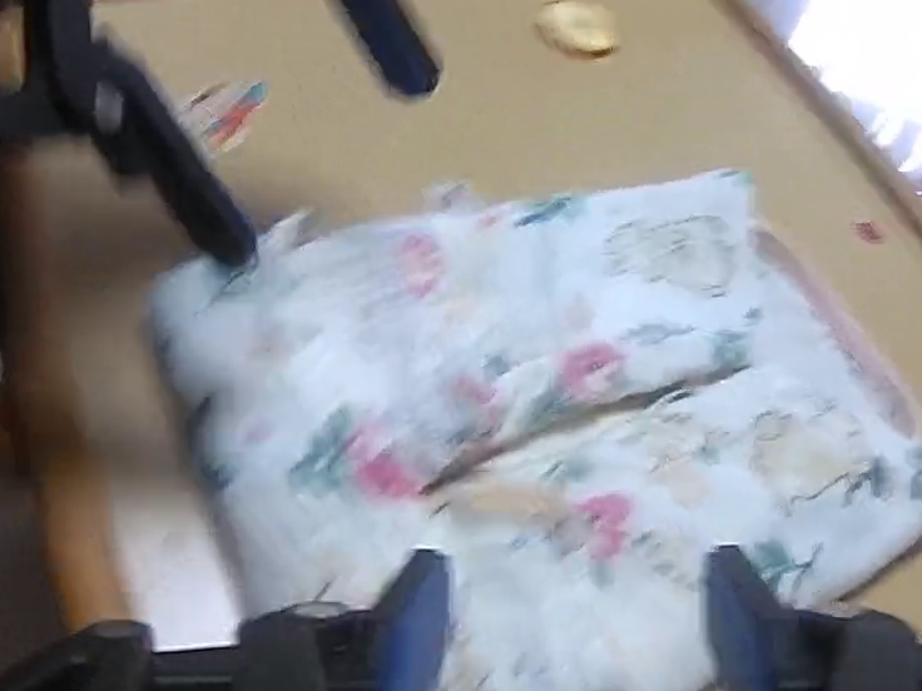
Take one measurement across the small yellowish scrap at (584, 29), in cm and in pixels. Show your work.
Actual size ≈ 4.0 cm
Edges: (535, 20), (618, 36)
Apparent size = sqrt((618 - 535)^2 + (36 - 20)^2) = 85 px
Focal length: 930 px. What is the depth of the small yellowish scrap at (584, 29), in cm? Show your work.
Distance = focal length * actual size / apparent size = 930 * 4.0 / 85 = 43.8 cm
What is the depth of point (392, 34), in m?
0.23
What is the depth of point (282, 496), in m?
0.22
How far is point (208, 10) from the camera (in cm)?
35.6
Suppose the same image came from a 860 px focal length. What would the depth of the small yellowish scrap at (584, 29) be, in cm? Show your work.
Distance = focal length * actual size / apparent size = 860 * 4.0 / 85 = 40.5 cm
